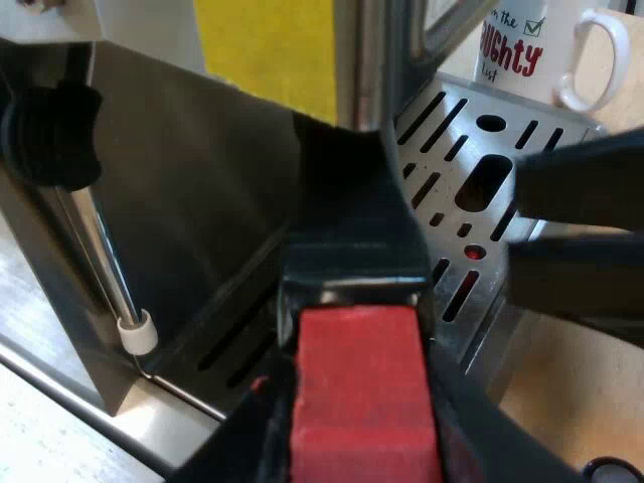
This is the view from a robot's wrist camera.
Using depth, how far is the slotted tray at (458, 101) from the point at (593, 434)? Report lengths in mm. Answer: About 217mm.
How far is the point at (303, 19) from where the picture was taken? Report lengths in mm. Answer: About 85mm.
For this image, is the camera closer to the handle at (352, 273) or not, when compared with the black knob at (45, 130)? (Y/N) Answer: Y.
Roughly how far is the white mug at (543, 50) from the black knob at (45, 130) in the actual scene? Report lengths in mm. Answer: About 392mm.
